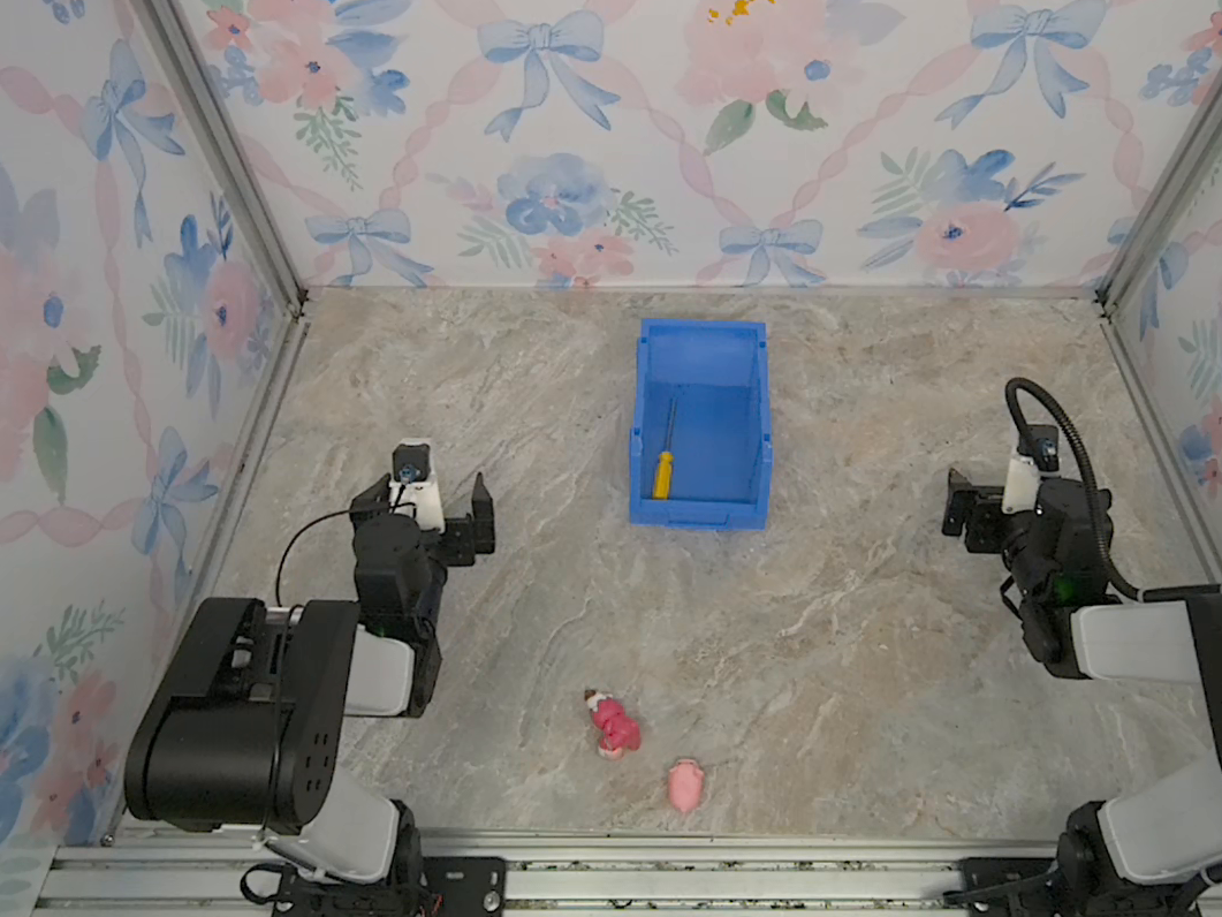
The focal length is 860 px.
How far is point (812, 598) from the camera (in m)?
0.94
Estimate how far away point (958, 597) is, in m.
0.94
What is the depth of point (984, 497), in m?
0.86
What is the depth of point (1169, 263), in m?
1.15
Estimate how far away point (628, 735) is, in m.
0.82
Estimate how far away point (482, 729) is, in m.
0.85
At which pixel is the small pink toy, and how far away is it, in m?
(687, 782), 0.805 m
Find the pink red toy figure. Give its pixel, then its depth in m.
(617, 733), 0.819 m
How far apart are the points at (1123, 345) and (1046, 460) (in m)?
0.53
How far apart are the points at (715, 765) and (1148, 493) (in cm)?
61.2
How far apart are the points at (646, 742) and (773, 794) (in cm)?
13.0
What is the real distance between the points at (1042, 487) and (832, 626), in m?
0.28
